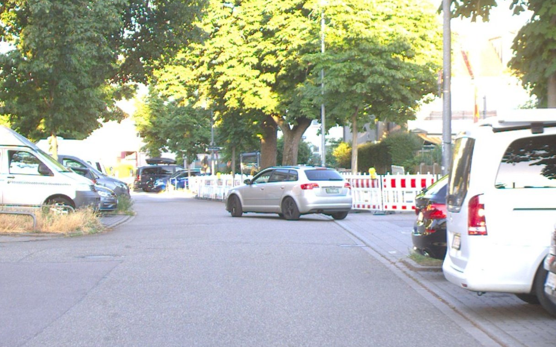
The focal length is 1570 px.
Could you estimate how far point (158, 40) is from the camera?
3749 centimetres

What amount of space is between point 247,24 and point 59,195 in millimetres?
35011

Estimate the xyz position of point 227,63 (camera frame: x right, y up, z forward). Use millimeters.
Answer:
(-2308, 5006, 72066)

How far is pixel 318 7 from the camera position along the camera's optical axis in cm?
6493

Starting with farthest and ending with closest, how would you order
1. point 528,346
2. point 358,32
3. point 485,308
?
point 358,32 → point 485,308 → point 528,346

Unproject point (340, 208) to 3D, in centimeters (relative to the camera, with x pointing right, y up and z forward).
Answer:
(160, -87, 4005)

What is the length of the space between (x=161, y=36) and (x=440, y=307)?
2204 centimetres

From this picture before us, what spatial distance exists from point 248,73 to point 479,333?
54802 mm

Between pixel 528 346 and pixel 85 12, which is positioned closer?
pixel 528 346

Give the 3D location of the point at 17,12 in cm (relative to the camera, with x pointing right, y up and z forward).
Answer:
(-576, 354, 3467)

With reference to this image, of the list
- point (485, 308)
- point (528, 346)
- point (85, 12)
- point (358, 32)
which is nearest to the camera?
point (528, 346)

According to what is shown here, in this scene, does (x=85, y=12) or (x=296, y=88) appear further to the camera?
(x=296, y=88)

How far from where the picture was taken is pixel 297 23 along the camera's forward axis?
65.4m

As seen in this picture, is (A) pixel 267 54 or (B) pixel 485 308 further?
(A) pixel 267 54

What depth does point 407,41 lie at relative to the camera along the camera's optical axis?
53.9m

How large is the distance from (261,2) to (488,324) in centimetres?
5439

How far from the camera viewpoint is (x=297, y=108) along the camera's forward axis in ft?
226

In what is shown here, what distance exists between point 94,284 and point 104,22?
1263cm

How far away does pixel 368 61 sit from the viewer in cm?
5277

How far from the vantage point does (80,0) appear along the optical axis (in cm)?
3178

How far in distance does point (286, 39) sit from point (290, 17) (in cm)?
186

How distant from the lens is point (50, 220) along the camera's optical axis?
33.8m

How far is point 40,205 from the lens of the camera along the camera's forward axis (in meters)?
37.9
